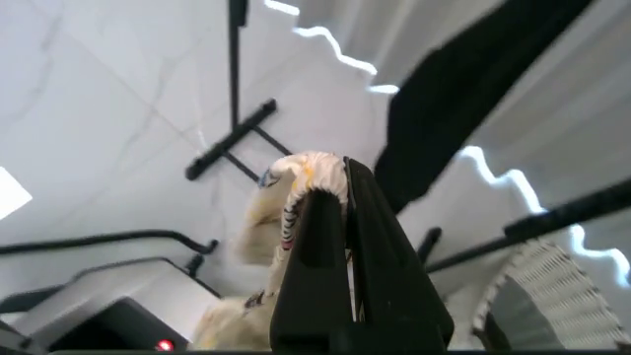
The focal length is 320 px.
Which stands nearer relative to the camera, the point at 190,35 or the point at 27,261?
the point at 27,261

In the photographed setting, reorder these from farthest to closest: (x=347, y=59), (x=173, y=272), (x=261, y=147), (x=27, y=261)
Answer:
(x=347, y=59) > (x=261, y=147) > (x=27, y=261) > (x=173, y=272)

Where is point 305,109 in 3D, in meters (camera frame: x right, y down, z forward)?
(-0.031, -0.248, 1.156)

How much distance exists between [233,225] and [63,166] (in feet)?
1.627

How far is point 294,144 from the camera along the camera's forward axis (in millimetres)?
1089

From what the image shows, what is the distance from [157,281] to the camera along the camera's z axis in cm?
59.8

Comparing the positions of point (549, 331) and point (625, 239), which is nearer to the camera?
point (549, 331)

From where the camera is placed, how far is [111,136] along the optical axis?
3.082ft

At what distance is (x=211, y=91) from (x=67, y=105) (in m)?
0.426

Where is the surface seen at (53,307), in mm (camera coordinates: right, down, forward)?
(-452, 224, 541)

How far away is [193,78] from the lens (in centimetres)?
109.4

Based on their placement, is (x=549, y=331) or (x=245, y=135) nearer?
(x=549, y=331)

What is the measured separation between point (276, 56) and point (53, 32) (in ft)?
2.443

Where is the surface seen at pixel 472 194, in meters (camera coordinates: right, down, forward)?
(0.591, 0.061, 1.174)

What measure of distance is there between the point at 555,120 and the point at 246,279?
112.2 centimetres

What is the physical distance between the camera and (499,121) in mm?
1182

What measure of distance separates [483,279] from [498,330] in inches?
12.62

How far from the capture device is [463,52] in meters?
0.367

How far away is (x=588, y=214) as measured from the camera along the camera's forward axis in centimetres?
46.9

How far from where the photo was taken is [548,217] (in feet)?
1.730

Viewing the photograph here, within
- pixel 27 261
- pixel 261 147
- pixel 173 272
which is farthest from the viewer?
pixel 261 147

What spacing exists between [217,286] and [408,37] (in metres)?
1.039

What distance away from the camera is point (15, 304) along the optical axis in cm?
56.8
